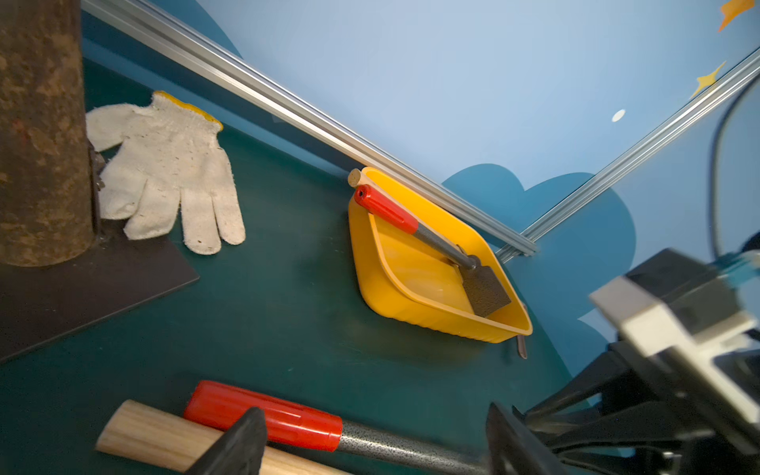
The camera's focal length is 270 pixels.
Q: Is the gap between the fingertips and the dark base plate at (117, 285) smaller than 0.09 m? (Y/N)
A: N
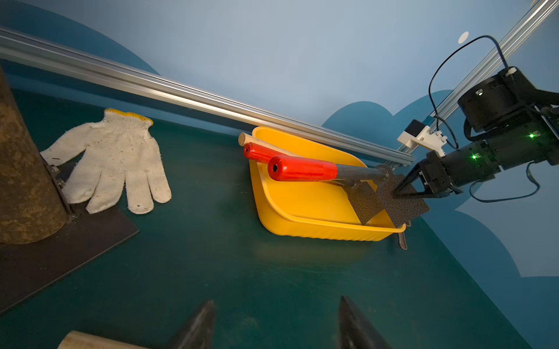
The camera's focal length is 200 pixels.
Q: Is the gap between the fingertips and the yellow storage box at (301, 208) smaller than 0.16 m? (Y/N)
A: N
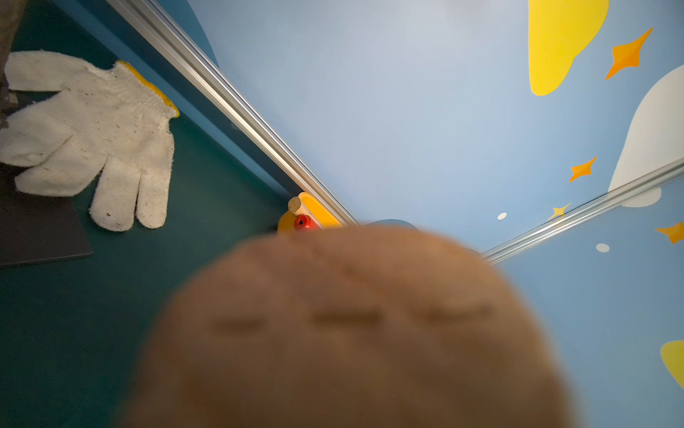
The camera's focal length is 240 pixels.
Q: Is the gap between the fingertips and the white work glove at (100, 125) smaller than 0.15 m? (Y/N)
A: N
